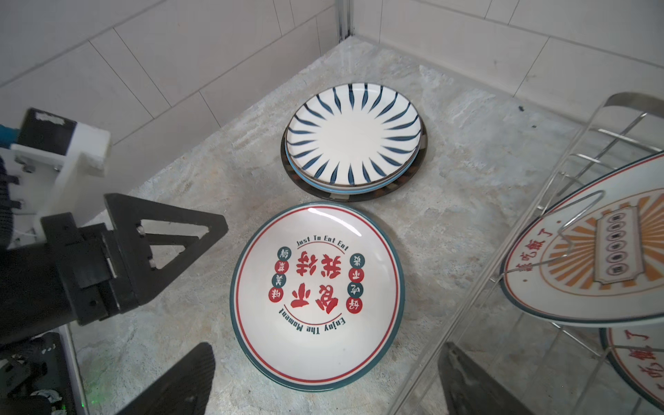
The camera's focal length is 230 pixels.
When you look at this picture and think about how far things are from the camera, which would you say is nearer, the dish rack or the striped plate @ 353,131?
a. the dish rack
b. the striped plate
a
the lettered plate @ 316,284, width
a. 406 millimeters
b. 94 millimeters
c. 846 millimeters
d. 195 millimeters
d
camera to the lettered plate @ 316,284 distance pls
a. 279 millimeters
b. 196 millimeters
a
